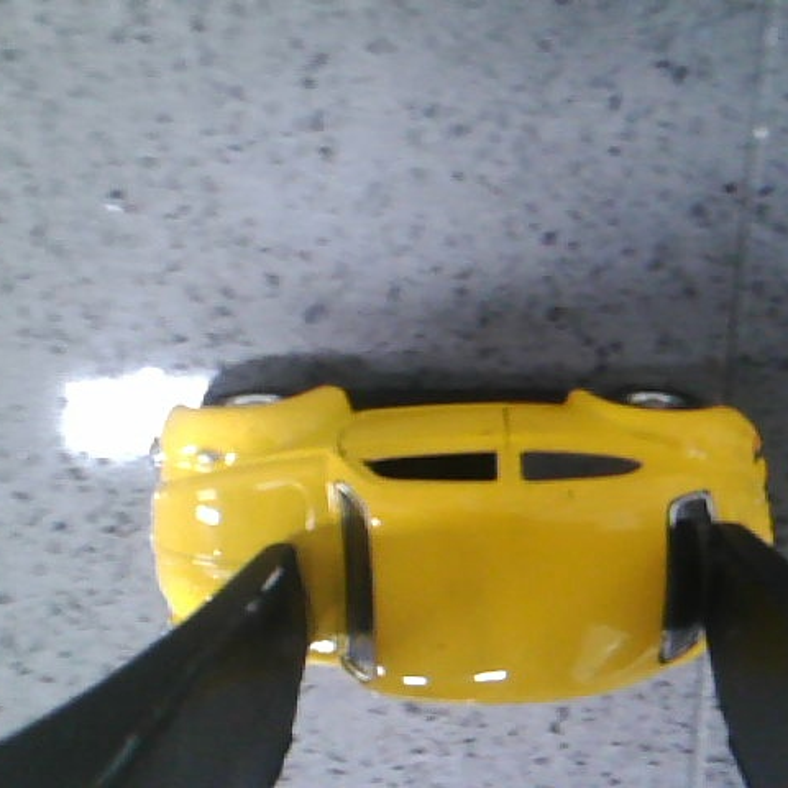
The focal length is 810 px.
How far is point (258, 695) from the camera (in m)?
0.09
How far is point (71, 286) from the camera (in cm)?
14.2
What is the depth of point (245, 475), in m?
0.12
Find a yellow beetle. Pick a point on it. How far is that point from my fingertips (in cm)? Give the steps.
Where the fingertips would meet: pixel (518, 596), depth ≈ 11.7 cm
Yellow beetle: pixel (478, 540), depth ≈ 11.1 cm
Forward = object depth - fingertip depth = 11.1 - 11.7 = -0.6 cm
Right of the fingertips ≈ -0.6 cm
Down from the fingertips ≈ -0.9 cm
Straight-line distance = sqrt(forward^2 + right^2 + down^2) = sqrt((-0.6)^2 + (-0.6)^2 + (-0.9)^2) = 1.2 cm
